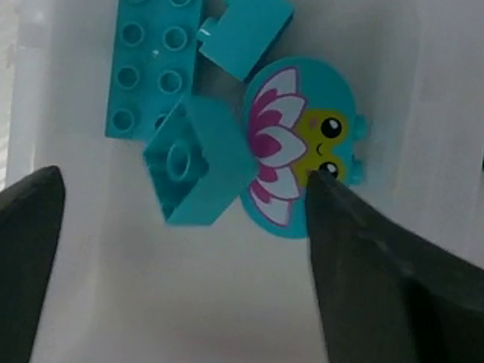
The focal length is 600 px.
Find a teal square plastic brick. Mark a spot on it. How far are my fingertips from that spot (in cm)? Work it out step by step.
Where the fingertips would meet: at (182, 185), depth ≈ 14.9 cm
Teal square plastic brick: at (199, 160), depth ≈ 18.7 cm
Forward = object depth - fingertip depth = 18.7 - 14.9 = 3.8 cm
Right of the fingertips ≈ 0.4 cm
Down from the fingertips ≈ -0.3 cm
Distance = √(forward² + right² + down²) = √(3.8² + 0.4² + (-0.3)²) = 3.8 cm
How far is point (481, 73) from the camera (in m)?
0.15
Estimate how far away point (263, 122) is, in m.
0.20
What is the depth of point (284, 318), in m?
0.24
